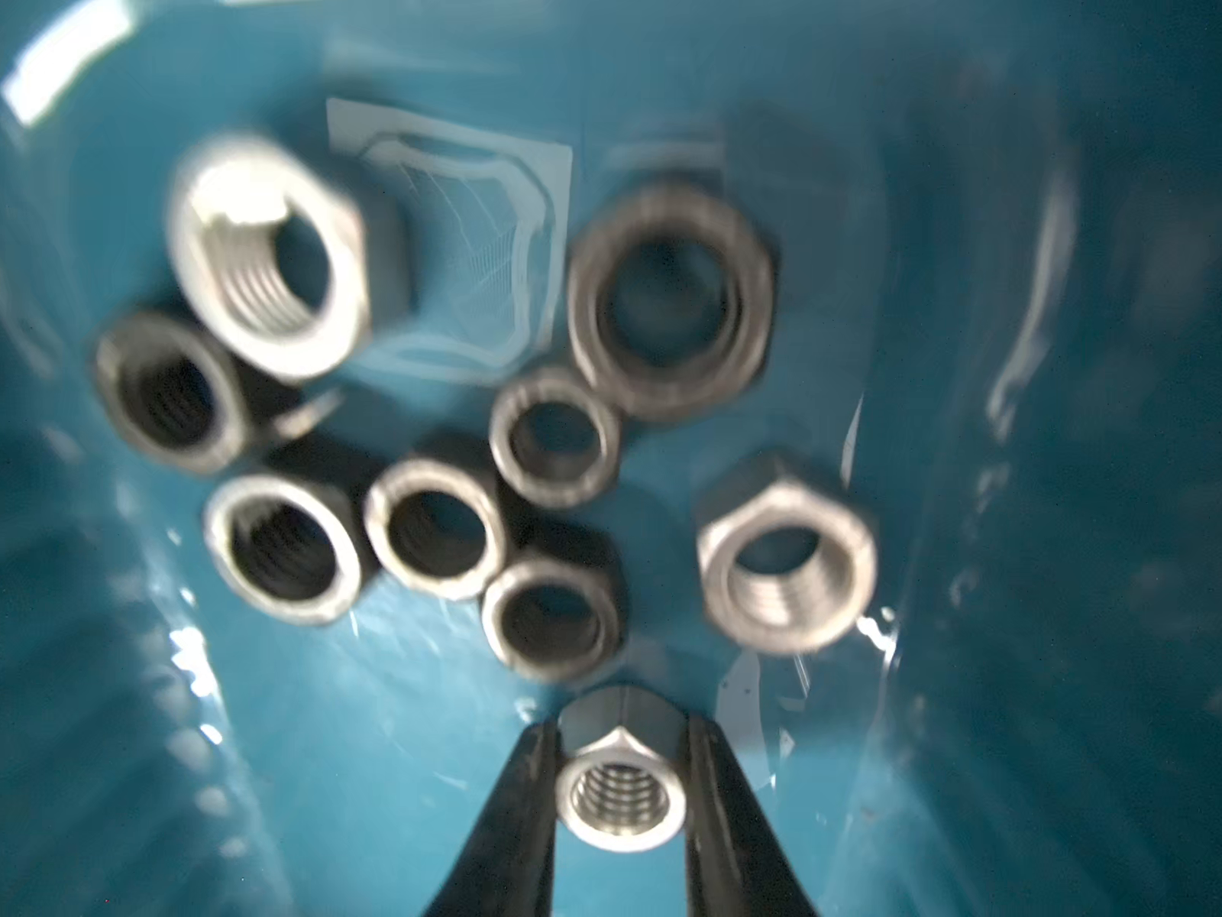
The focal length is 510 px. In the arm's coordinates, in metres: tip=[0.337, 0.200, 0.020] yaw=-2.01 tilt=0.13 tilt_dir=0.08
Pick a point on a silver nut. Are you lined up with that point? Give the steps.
Silver nut: at (619, 786)
Going straight down, the gripper lands at: (632, 752)
Offset right in the picture: about -0.002 m
Offset up in the picture: about -0.004 m
Picture right, in the arm's axes = (cos(yaw), sin(yaw)) = (cos(-2.01), sin(-2.01)) = (-0.425, -0.905)
Picture up, in the arm's axes = (-sin(yaw), cos(yaw)) = (0.905, -0.425)
Move = offset right * picture right + offset up * picture up = -0.002 * (-0.425, -0.905) + (-0.004) * (0.905, -0.425) = (-0.003, 0.004) m
Goal = tip + move = (0.337, 0.200) + (-0.003, 0.004) = (0.334, 0.204) m
Length of the move = sqrt((-0.003)^2 + 0.004^2) = 0.005 m
Lined up (within 0.02 m)? 0.005 < 0.02, so yes
